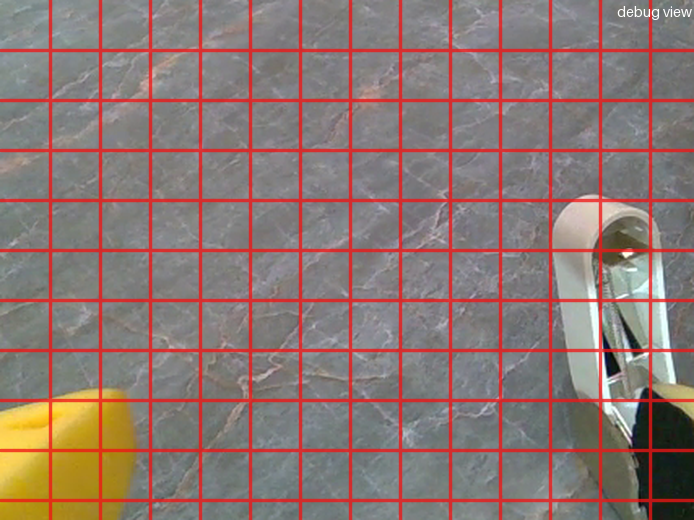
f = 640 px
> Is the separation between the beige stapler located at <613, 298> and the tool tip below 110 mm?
yes
